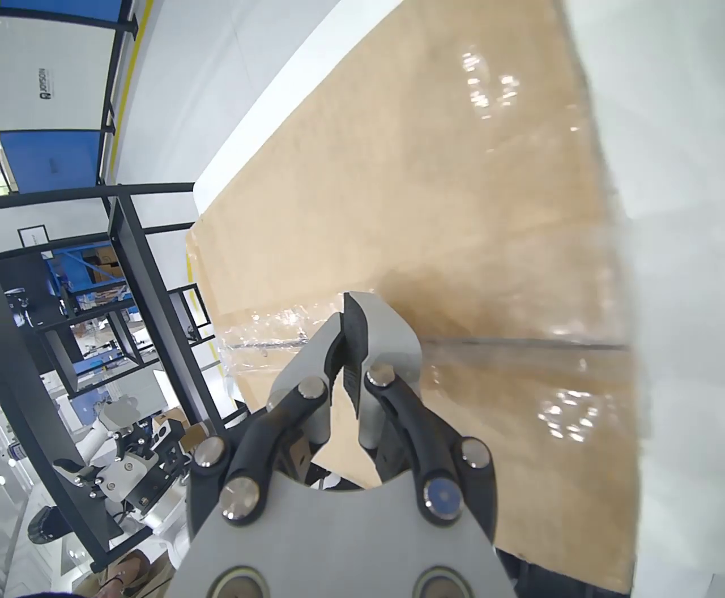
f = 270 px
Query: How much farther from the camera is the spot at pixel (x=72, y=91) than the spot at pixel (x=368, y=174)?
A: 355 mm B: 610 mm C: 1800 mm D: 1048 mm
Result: C
